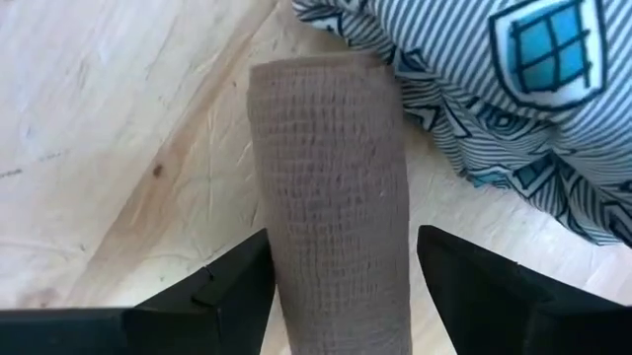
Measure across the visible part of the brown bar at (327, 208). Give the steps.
Real size ≈ 4.0 cm
Edges: (266, 215), (408, 199)
Size in the image = √((408 - 266)² + (215 - 199)²) = 143 px
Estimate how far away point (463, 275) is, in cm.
7.8
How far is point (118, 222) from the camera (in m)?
0.109
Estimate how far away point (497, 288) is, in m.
0.066
